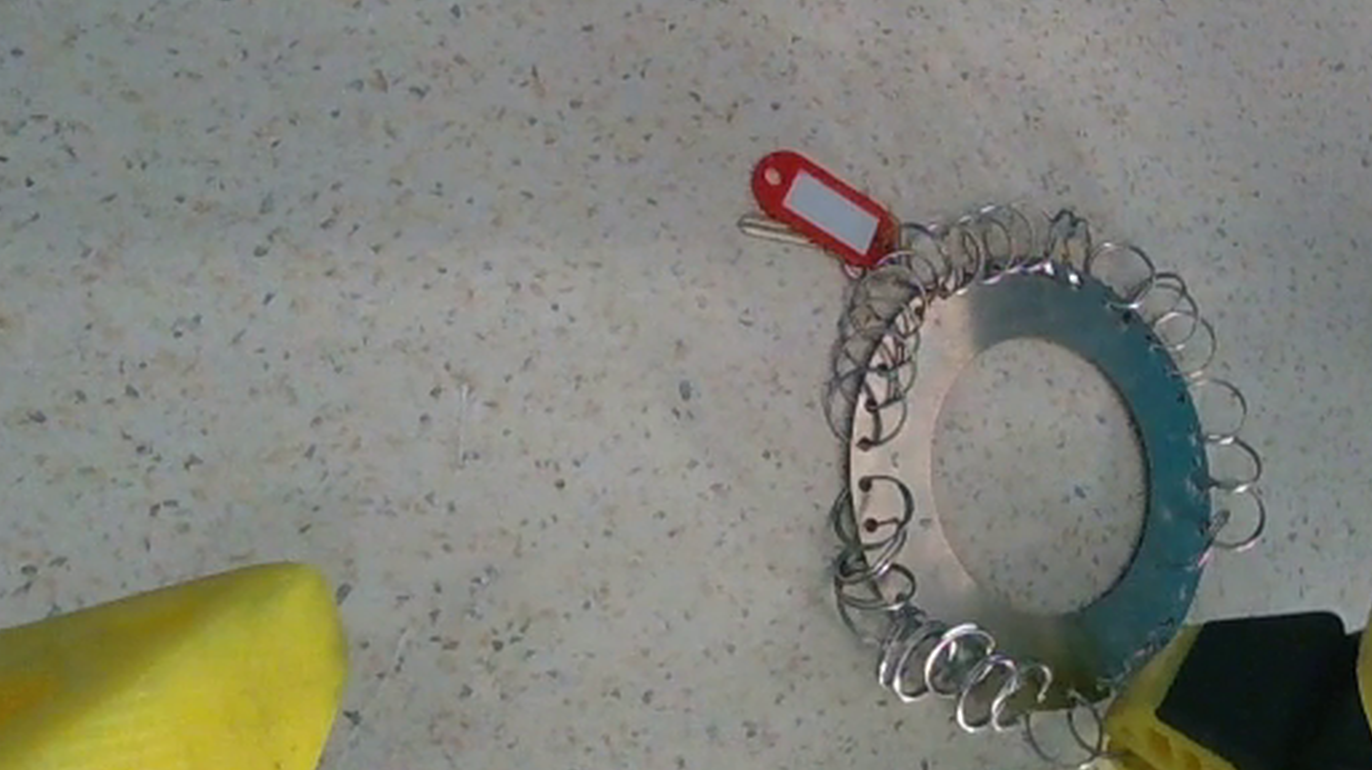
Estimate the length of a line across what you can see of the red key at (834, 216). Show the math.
True span ≈ 4.8 cm
Edges: (758, 168), (889, 251)
Apparent span = √((889 − 758)² + (251 − 168)²) = 155 px
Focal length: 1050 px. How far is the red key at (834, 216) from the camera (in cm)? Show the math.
Distance from the camera = focal length × true span / apparent span = 1050 × 4.8 / 155 = 32.5 cm
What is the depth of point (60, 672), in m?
0.071
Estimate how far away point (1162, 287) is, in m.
0.374
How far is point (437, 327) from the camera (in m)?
0.259
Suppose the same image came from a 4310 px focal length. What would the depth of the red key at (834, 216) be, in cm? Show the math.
Distance from the camera = focal length × true span / apparent span = 4310 × 4.8 / 155 = 133.5 cm
